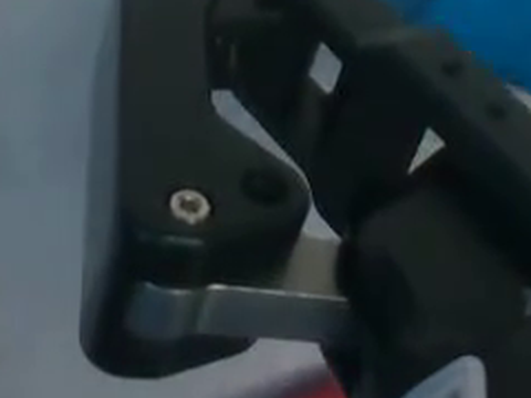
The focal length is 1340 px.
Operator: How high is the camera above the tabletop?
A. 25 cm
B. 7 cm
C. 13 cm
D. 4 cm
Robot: A
